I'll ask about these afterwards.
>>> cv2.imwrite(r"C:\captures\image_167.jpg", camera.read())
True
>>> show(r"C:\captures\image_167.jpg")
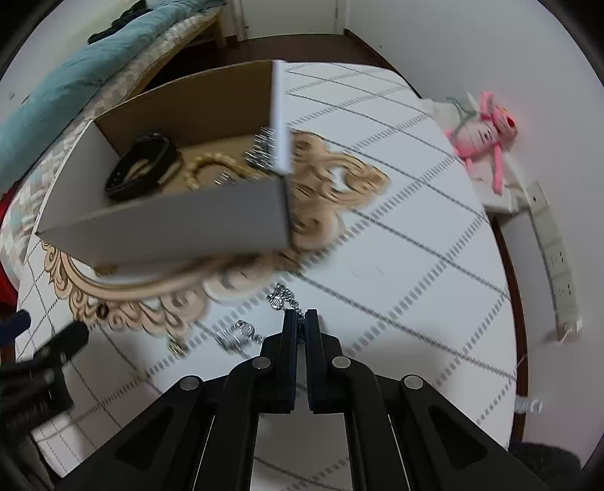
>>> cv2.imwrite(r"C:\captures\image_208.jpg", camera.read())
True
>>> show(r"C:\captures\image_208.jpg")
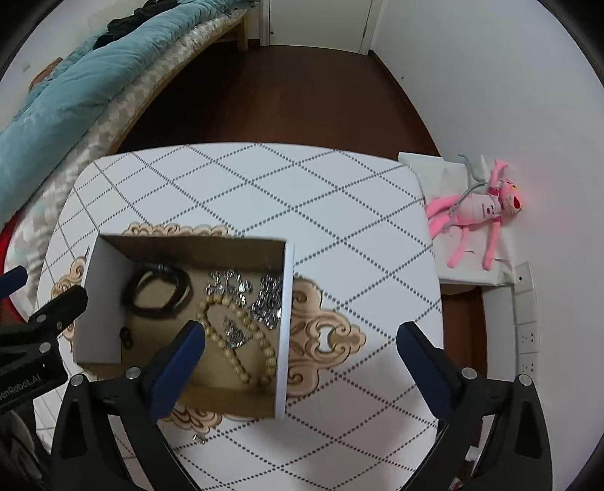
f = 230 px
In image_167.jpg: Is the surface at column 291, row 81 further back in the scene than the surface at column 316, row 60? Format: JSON {"result": false}
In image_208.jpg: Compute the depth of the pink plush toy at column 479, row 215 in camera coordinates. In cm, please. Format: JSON {"result_cm": 51.0}
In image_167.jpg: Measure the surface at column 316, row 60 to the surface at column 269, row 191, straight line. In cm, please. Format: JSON {"result_cm": 156.0}
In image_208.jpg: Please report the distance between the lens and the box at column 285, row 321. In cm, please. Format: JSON {"result_cm": 13.8}
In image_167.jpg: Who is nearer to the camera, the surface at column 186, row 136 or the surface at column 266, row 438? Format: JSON {"result": "surface at column 266, row 438"}
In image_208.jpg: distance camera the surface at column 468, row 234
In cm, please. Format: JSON {"result_cm": 56.8}
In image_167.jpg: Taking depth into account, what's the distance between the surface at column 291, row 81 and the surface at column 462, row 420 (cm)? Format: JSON {"result_cm": 31.9}
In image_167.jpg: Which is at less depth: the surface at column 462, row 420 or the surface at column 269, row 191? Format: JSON {"result": "surface at column 462, row 420"}
